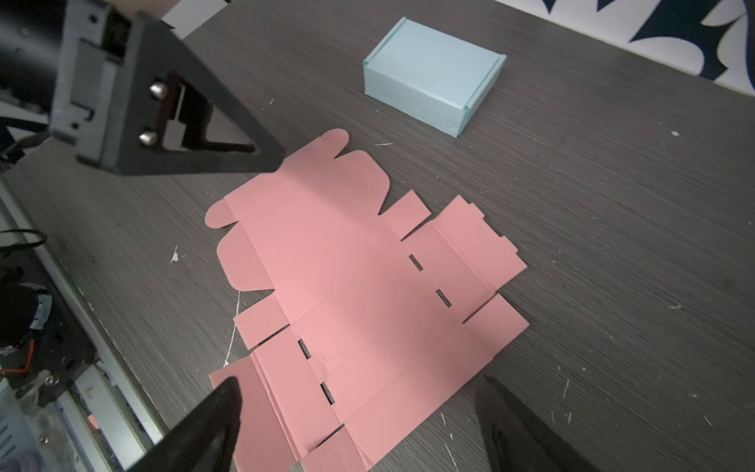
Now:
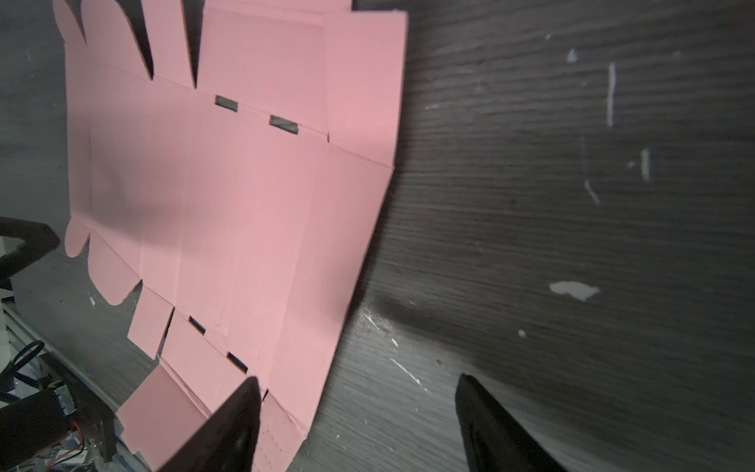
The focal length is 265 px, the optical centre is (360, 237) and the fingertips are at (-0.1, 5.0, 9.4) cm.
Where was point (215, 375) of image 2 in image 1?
[302, 392]
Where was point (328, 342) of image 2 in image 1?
[413, 416]
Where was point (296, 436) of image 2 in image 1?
[361, 466]
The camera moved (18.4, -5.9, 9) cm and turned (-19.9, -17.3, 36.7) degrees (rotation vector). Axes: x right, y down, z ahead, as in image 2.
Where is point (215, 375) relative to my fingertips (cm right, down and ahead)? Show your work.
In image 1: (302, 392)
Lens distortion: small
Without the rotation = (302, 392) rotated by (19.9, 17.3, -36.7) degrees = (447, 272)
Disparity in x = 447 - 215 = 232 px
Pixels from centre = 447 - 360 = 87 px
Depth = (focal length * move right - pixels from centre * move ahead) / disparity = (265 * 18.4 - 87 * 9) / 232 = (4876 - 783) / 232 = 4093 / 232 = 17.6 cm
Right of the camera ~ -9.6 cm
Down from the camera ~ 8.6 cm
From the fingertips = (right, down, depth) - fingertips = (-9.6, 8.6, 17.6) - (-0.1, 5.0, 9.4) = (-9.5, 3.6, 8.2) cm
Would closing now pinch that exact spot? no
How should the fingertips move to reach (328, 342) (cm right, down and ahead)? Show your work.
In image 1: (413, 416)
Lens distortion: small
Without the rotation = (413, 416) rotated by (19.9, 17.3, -36.7) degrees = (562, 236)
Disparity in x = 562 - 328 = 234 px
Pixels from centre = 562 - 360 = 202 px
Depth = (focal length * move right - pixels from centre * move ahead) / disparity = (265 * 18.4 - 202 * 9) / 234 = (4876 - 1818) / 234 = 3058 / 234 = 13.1 cm
Right of the camera ~ -1.6 cm
Down from the camera ~ 4.8 cm
From the fingertips = (right, down, depth) - fingertips = (-1.6, 4.8, 13.1) - (-0.1, 5.0, 9.4) = (-1.5, -0.2, 3.7) cm
Would closing now pinch that exact spot? no
